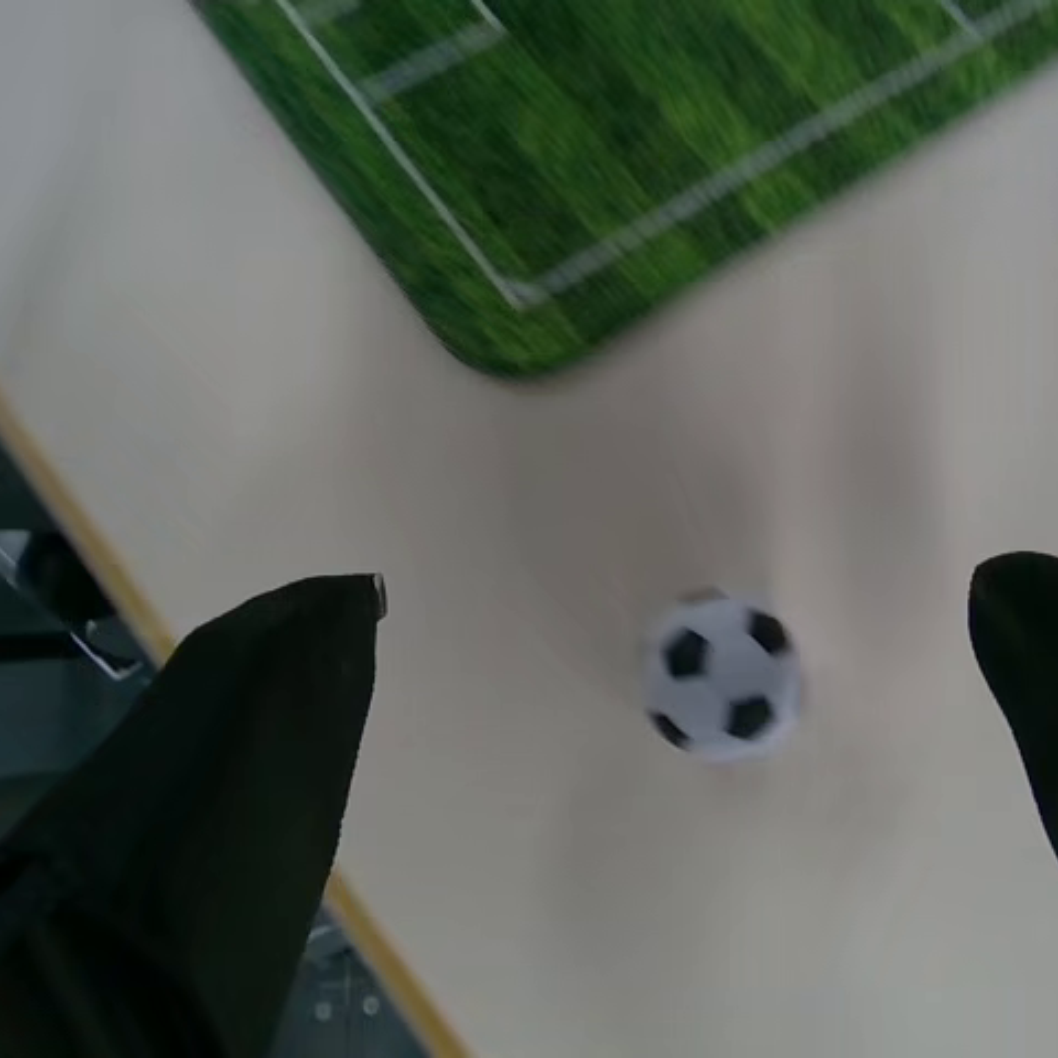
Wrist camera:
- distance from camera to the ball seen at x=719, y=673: 12.6 cm
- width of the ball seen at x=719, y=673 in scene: 2.3 cm
